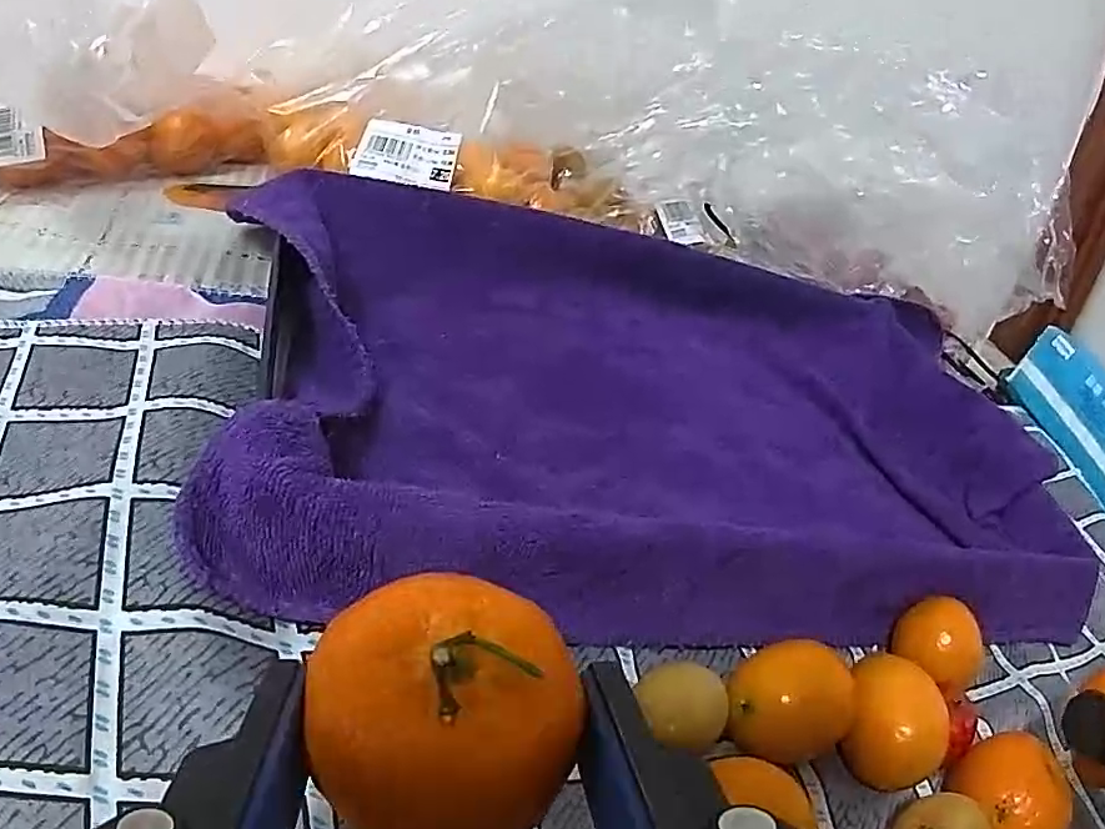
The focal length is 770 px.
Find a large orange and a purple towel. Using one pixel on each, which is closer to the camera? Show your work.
Large orange: at (445, 709), depth: about 9.6 cm
Purple towel: at (674, 445), depth: about 26.8 cm
Comparison: 9.6 < 26.8
Closer to the camera: large orange
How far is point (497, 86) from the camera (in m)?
0.388
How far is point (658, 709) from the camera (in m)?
0.161
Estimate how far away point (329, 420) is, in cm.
19.8
